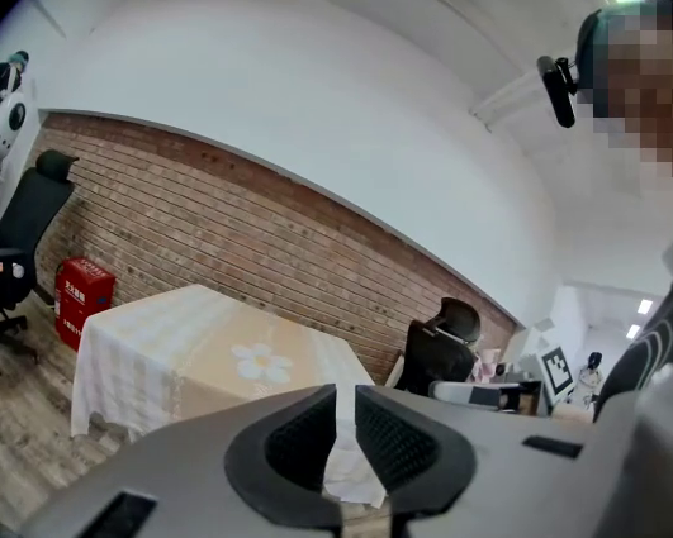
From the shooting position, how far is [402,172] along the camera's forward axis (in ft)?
3.403

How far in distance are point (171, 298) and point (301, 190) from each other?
0.815 metres

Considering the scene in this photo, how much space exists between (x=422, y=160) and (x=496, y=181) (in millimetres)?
811

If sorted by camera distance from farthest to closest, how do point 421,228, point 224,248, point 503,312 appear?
point 503,312 → point 421,228 → point 224,248

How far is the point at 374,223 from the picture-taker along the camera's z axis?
1.093 meters

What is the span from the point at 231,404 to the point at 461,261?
4.732 feet

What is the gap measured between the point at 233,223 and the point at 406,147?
3.553ft

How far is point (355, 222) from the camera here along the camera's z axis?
113.1 centimetres

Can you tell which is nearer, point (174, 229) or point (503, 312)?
point (174, 229)

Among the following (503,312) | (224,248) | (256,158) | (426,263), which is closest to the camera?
(256,158)

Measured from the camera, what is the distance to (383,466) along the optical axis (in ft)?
0.197

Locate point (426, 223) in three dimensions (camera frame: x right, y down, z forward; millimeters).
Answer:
(544, -288, 1095)

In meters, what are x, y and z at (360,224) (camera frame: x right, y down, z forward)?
(0.142, -0.268, 1.139)

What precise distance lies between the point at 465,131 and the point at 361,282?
144.8 cm

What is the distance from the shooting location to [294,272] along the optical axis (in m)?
1.061

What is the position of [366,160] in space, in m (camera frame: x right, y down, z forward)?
(0.159, -0.601, 0.983)

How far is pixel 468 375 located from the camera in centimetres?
63.6

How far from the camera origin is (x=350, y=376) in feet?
1.871

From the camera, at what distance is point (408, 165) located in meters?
1.044

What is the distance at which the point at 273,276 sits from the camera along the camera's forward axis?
1033mm

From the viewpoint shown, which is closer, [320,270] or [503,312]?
[320,270]

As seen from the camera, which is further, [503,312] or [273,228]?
[503,312]

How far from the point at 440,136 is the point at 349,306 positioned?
4.350 ft
